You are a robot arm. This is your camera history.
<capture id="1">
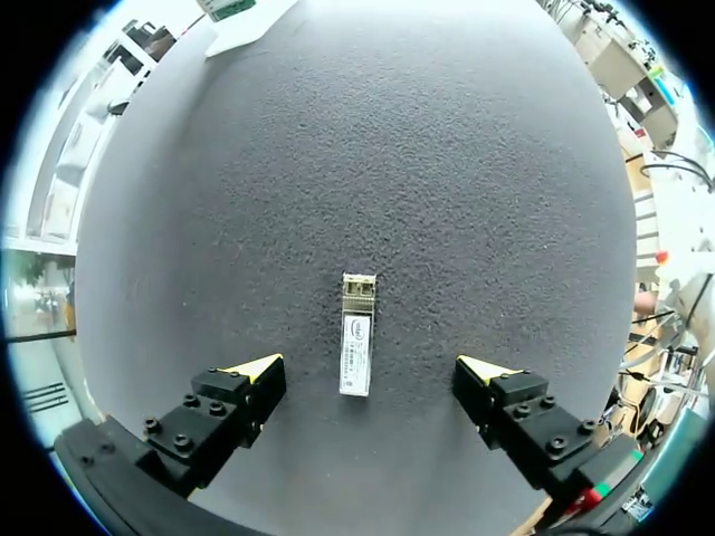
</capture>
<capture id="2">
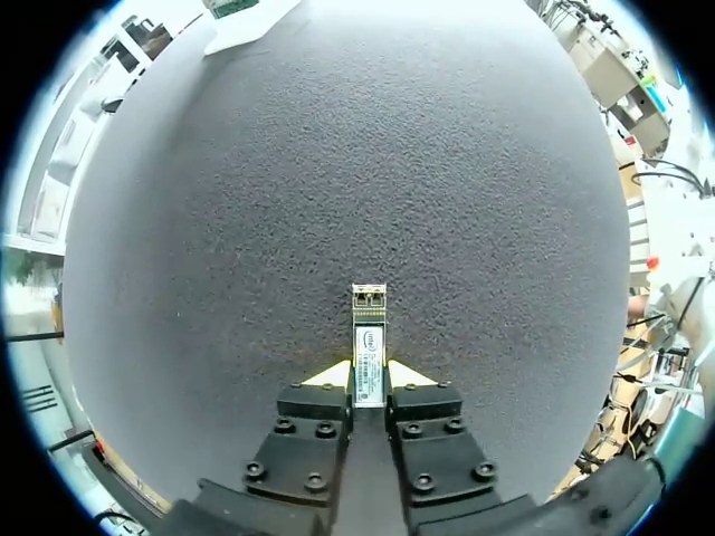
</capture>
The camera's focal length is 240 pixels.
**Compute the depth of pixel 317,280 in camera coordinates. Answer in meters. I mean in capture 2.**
0.104

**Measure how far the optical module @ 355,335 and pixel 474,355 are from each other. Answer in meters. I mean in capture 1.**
0.059

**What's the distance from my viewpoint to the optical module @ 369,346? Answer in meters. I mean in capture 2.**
0.099

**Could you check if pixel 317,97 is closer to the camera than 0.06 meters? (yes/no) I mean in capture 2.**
no

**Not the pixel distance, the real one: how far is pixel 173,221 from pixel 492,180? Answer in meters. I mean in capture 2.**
0.188

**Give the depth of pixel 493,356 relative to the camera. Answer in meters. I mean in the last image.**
0.100

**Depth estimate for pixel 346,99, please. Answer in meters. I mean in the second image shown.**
0.111

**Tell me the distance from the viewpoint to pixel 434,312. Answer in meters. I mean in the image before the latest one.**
0.104

